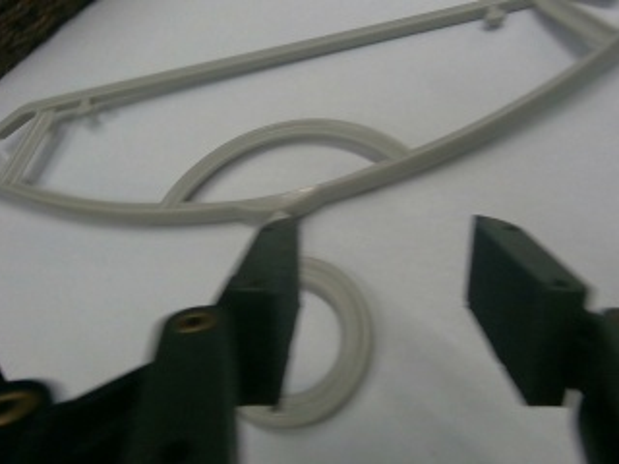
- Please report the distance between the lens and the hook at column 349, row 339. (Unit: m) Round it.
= 0.16
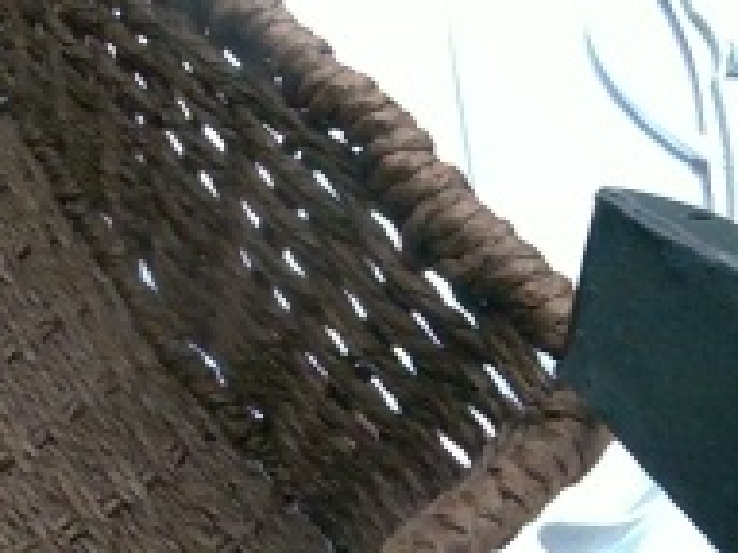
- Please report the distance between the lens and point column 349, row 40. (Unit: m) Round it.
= 0.32
